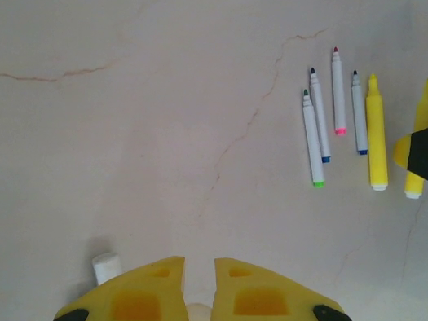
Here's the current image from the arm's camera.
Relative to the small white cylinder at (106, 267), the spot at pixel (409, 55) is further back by nine inches.
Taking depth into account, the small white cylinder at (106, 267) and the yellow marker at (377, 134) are twelve inches apart.
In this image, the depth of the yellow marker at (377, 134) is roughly thirteen inches.
